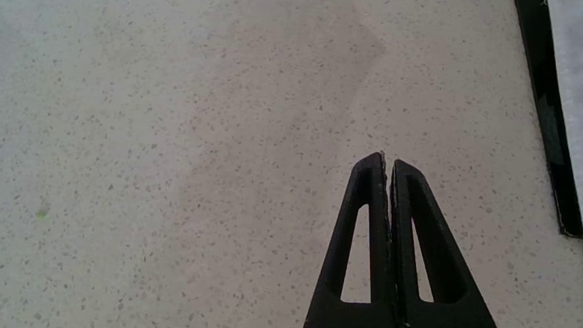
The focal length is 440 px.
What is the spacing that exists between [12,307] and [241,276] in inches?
5.57

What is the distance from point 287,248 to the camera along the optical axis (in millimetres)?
280

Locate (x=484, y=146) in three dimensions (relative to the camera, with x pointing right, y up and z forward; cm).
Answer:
(13.7, 1.3, 30.1)

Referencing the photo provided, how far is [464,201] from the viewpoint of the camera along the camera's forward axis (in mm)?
281

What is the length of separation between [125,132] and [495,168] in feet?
0.879

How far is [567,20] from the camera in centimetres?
34.5

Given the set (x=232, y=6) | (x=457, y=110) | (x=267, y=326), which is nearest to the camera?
(x=267, y=326)

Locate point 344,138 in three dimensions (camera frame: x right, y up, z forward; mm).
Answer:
(39, 18, 318)

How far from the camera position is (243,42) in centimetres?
38.0

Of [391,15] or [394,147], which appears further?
[391,15]

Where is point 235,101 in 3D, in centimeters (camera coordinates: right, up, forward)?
(-4.2, 4.7, 34.7)

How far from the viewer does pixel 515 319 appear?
0.789ft

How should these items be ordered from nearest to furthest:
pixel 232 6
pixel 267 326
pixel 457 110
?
pixel 267 326 → pixel 457 110 → pixel 232 6

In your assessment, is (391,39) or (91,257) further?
(391,39)

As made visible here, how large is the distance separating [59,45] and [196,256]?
24.0 centimetres

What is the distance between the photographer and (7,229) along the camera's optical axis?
31.3 cm

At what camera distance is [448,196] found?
284mm

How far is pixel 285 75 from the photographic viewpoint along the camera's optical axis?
14.01 inches

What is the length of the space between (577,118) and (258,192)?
23.5cm

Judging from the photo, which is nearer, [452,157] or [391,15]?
[452,157]

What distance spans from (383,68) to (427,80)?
36 mm

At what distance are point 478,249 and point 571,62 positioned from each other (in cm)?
17.7

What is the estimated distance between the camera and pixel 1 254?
304 millimetres
